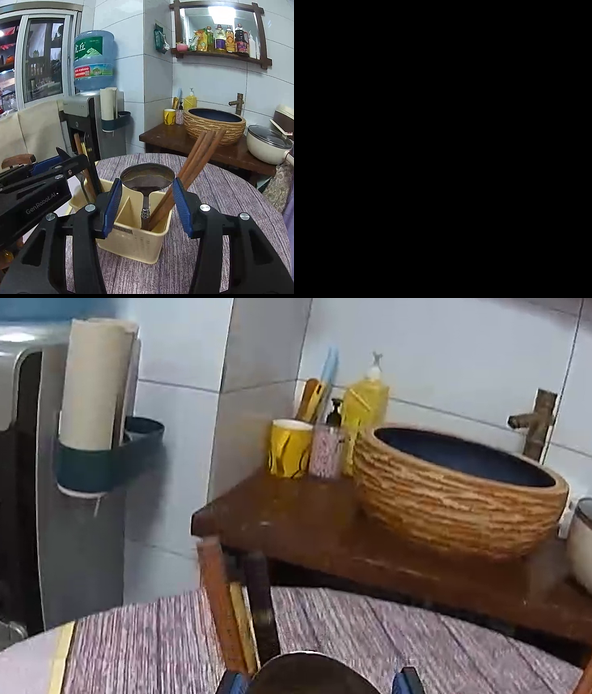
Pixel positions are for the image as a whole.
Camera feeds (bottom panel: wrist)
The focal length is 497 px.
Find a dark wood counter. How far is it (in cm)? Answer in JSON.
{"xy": [336, 531], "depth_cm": 78.8}
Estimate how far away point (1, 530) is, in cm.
60.6
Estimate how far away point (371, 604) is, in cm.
59.0
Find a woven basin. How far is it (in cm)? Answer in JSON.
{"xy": [458, 491], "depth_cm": 67.5}
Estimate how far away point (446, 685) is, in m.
0.47
